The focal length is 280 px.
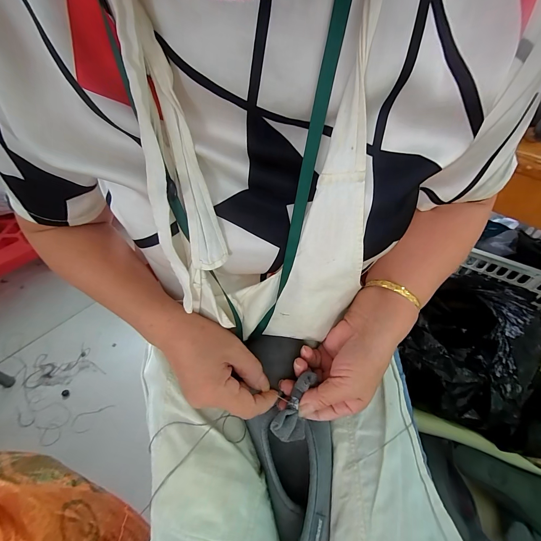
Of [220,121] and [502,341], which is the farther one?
[502,341]

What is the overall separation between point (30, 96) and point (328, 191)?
183 mm

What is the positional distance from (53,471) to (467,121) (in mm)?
707

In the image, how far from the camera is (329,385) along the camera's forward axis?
10.80 inches

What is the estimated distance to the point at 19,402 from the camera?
76.2cm

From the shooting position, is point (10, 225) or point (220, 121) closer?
point (220, 121)

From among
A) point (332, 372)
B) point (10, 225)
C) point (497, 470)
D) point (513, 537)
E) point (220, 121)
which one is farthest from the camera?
point (10, 225)

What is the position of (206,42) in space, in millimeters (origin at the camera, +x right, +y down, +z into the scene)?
(-31, -111, 136)

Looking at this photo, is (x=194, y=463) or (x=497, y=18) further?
(x=194, y=463)

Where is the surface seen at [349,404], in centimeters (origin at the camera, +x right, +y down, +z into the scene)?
(8.0, 13.5, 28.2)

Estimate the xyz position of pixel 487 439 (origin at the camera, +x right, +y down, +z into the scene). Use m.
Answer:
(0.464, 0.362, 0.599)

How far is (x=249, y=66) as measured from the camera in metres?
0.141

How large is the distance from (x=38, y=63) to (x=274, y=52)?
0.134 metres

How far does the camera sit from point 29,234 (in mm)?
300

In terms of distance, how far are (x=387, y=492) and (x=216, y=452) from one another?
7.02 inches

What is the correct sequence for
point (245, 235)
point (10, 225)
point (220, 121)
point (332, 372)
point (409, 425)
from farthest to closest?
point (10, 225), point (409, 425), point (332, 372), point (245, 235), point (220, 121)

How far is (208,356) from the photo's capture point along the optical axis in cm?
26.0

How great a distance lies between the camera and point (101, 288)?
0.281 meters

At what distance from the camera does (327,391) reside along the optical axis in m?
0.274

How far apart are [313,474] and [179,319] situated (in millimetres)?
216

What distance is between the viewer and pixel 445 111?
0.168 meters

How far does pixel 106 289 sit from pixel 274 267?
175 mm

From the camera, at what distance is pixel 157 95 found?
0.494 ft
